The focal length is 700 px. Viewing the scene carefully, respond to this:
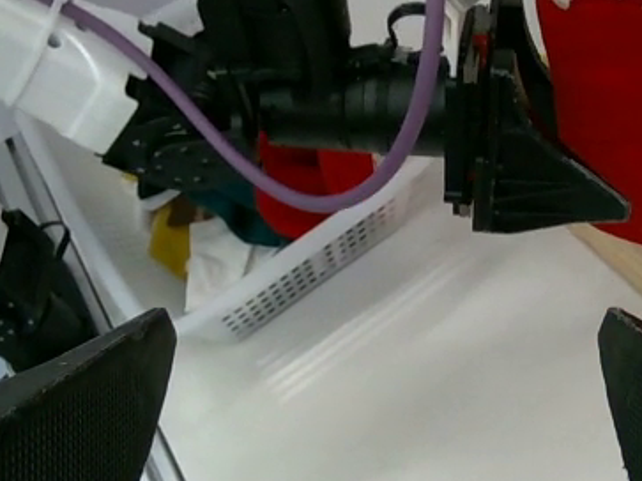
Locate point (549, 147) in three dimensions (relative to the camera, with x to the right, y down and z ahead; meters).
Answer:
(0.107, -0.044, 0.315)

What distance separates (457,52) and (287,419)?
319mm

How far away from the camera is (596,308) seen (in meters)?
0.515

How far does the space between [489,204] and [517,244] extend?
237 millimetres

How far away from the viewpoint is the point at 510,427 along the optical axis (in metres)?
0.483

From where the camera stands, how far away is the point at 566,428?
0.471 m

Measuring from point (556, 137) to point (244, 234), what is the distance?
28.2 centimetres

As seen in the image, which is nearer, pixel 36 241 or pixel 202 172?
pixel 202 172

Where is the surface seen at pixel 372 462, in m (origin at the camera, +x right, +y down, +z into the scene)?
(0.037, 0.159, 0.497)

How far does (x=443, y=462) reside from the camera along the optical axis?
1.585 ft

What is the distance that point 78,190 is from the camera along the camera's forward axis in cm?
62.9

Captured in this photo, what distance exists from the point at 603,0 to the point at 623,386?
7.96 inches

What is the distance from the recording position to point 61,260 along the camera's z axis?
66.6 cm

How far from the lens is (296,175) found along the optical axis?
21.88 inches

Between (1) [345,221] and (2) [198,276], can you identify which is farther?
(2) [198,276]

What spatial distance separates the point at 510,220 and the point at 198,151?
0.549 feet

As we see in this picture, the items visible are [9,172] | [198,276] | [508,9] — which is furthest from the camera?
[9,172]

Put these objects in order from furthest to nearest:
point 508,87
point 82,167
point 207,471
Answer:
point 82,167, point 207,471, point 508,87

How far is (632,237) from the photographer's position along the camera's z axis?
1.217 ft

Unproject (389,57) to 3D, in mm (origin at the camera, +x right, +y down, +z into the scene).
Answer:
(34, -89, 335)

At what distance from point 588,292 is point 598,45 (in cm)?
28.1

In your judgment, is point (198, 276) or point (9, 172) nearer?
point (198, 276)

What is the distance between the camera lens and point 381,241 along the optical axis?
60.2 cm
